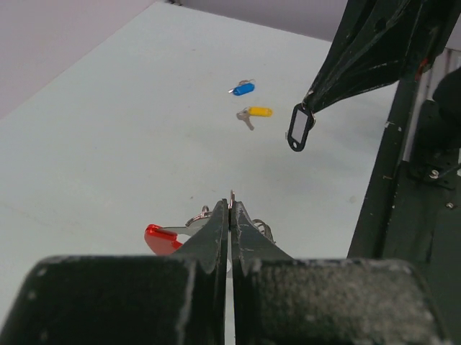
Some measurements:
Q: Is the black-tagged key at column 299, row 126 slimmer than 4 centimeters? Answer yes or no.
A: yes
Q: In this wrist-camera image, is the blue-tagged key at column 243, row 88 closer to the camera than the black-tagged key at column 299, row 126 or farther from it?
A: farther
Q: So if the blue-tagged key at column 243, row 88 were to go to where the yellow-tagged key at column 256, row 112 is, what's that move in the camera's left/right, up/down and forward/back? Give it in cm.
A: right: 2 centimeters, down: 6 centimeters and back: 4 centimeters
